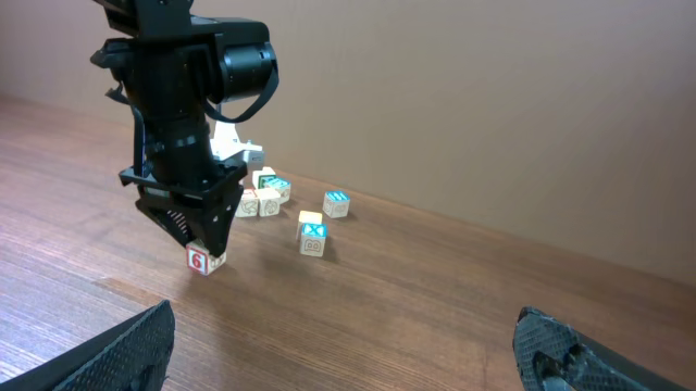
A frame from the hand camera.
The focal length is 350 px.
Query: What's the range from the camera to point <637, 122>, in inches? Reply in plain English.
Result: Seen from the camera, point <637, 122> lies at a depth of 19.8 in.
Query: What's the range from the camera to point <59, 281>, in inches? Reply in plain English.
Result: Seen from the camera, point <59, 281> lies at a depth of 13.1 in.
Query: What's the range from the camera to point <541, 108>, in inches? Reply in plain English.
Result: Seen from the camera, point <541, 108> lies at a depth of 20.9 in.
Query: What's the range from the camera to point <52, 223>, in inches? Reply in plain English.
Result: Seen from the camera, point <52, 223> lies at a depth of 16.2 in.
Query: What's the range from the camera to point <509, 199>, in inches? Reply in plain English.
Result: Seen from the camera, point <509, 199> lies at a depth of 23.2 in.
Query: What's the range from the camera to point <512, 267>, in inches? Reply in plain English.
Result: Seen from the camera, point <512, 267> lies at a depth of 19.9 in.
